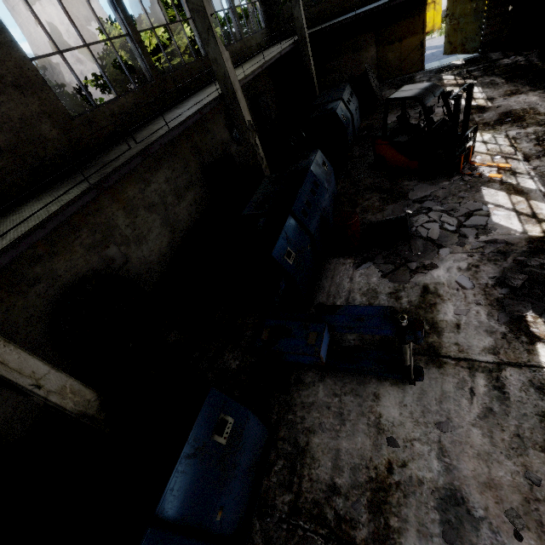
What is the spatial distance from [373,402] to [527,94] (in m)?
13.8

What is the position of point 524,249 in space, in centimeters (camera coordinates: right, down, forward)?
(540, -48, 585)

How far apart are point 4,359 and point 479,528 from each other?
6387mm

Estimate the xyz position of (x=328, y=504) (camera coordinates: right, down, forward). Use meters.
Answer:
(0.80, 3.35, 3.93)

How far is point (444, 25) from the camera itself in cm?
2570

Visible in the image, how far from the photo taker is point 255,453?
4348mm

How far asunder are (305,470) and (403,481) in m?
1.42

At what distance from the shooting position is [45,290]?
6.55 metres

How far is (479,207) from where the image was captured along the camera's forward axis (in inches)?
282

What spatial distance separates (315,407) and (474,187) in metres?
7.53

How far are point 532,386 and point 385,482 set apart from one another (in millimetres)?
2680

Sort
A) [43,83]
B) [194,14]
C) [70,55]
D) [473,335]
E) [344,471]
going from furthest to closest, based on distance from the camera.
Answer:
[70,55], [194,14], [43,83], [473,335], [344,471]

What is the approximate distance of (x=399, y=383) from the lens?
477cm

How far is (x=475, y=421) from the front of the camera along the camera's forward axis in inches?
160

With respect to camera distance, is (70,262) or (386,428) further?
(70,262)

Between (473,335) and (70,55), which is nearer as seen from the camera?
(473,335)

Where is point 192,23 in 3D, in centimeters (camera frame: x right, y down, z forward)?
(-332, -1038, 1136)

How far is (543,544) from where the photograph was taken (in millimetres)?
3096

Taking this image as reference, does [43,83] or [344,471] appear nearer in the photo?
[344,471]

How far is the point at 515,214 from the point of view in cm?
662

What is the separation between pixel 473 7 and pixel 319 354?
22252 mm

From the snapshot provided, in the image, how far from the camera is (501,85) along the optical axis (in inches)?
472

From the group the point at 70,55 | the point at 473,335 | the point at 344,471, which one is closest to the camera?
the point at 344,471
